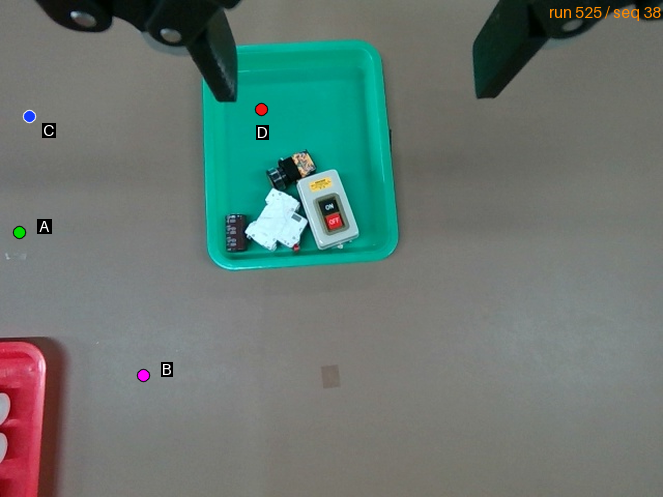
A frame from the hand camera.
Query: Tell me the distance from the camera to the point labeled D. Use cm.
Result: about 60.3 cm
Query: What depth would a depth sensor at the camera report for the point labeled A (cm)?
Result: about 56.6 cm
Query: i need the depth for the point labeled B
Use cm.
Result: about 54.4 cm
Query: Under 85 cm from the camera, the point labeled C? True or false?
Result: true
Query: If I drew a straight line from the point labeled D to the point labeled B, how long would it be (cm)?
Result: about 41.6 cm
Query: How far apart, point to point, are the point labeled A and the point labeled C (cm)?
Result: about 17.5 cm
